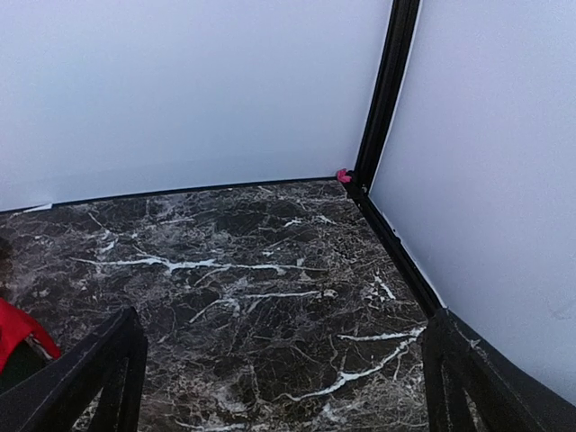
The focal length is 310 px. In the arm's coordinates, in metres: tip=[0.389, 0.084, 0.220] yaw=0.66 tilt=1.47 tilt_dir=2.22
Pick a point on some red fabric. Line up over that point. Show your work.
Red fabric: pixel (19, 326)
Spot straight below the gripper: below the picture
Error right in the picture ≈ -0.200 m
Error up in the picture ≈ 0.033 m
Picture right, in the arm's axes = (cos(yaw), sin(yaw)) = (cos(0.66), sin(0.66)) = (0.790, 0.613)
Picture up, in the arm's axes = (-sin(yaw), cos(yaw)) = (-0.613, 0.790)
Move = error right × picture right + error up × picture up = -0.200 × (0.790, 0.613) + 0.033 × (-0.613, 0.790) = (-0.178, -0.097) m
Target = tip + move = (0.389, 0.084) + (-0.178, -0.097) = (0.211, -0.013) m
Distance to move = √((-0.178)² + (-0.097)²) = 0.203 m
Already lined up (within 0.02 m)? 0.203 ≥ 0.02, so no
